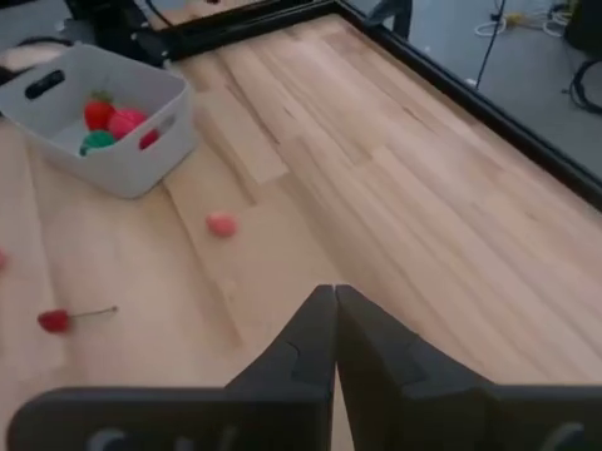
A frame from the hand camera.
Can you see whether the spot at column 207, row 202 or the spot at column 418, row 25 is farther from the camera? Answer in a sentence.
The farther one is the spot at column 418, row 25.
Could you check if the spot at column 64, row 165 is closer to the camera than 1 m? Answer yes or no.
yes
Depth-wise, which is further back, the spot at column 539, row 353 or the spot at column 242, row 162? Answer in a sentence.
The spot at column 242, row 162 sits farther back.
